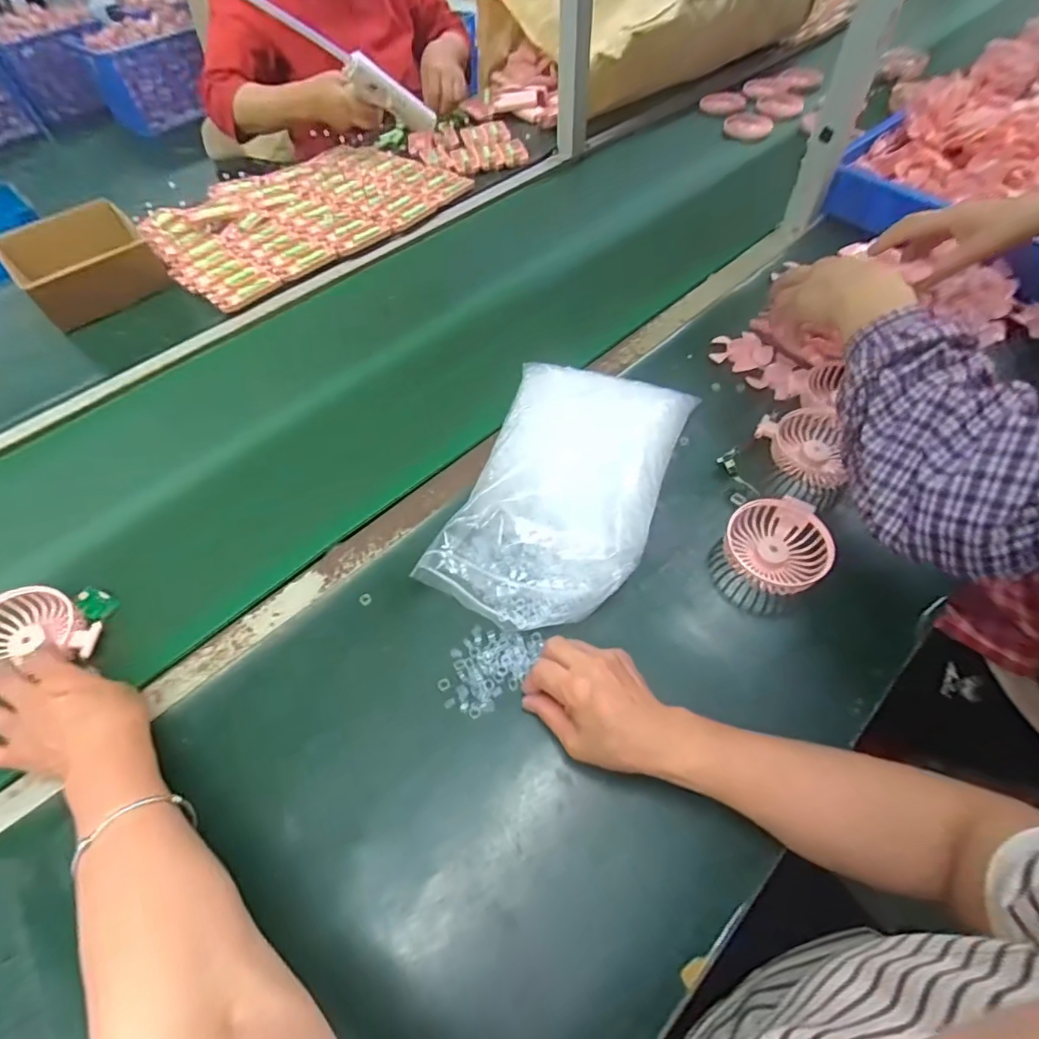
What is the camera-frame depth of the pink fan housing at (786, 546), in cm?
47.3
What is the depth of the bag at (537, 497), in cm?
49.7
